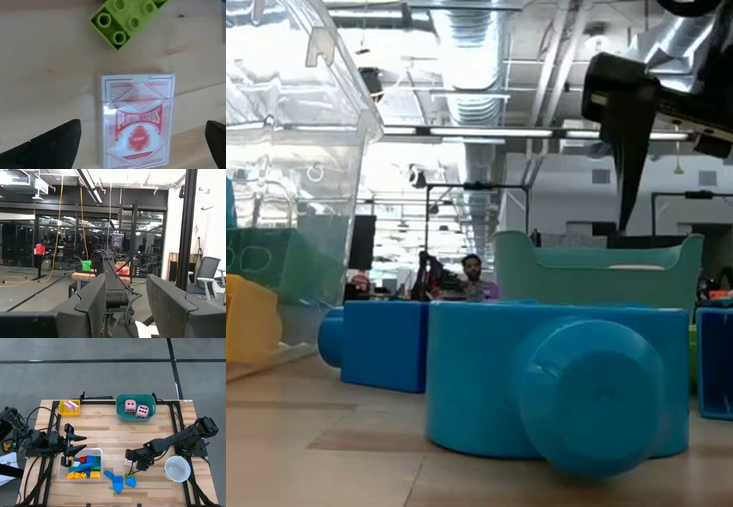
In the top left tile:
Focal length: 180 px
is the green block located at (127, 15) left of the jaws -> Yes
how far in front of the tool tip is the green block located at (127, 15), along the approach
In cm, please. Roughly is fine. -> 5 cm
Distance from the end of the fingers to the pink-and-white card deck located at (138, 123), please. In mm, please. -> 71 mm
